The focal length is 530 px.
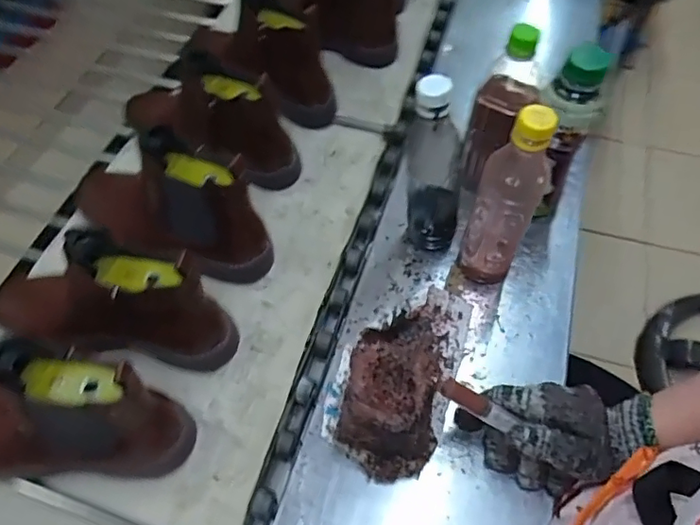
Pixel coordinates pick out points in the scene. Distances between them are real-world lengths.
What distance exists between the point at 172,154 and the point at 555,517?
1.630 feet

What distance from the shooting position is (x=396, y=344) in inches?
21.40

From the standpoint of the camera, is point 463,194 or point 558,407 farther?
point 463,194

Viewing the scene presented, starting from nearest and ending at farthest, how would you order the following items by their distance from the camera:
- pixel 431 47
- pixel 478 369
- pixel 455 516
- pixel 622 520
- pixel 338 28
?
pixel 622 520 → pixel 455 516 → pixel 478 369 → pixel 338 28 → pixel 431 47

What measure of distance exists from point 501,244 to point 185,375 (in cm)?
35.3

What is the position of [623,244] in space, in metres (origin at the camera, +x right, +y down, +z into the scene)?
(0.774, -0.052, 1.510)

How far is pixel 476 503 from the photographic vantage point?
0.472m

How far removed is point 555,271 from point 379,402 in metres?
0.288

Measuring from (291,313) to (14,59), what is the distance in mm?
680

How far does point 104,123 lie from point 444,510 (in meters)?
0.707

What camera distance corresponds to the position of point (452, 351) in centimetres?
54.2

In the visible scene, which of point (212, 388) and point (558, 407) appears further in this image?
point (212, 388)

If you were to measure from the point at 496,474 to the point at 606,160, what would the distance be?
1.477 metres

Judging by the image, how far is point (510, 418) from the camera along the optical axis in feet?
1.494

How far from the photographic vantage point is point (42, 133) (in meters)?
0.791

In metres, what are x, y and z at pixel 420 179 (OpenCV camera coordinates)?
(0.073, -0.085, 0.551)

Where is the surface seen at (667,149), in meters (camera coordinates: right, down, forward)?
(1.020, -0.363, 1.712)

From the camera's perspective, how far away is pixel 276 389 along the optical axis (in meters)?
0.553

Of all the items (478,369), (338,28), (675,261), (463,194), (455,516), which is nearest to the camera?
(455,516)

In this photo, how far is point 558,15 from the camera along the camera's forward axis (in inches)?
56.42

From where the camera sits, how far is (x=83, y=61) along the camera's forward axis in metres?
0.893

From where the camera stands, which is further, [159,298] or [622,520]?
[159,298]

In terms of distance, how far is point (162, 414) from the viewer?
462mm
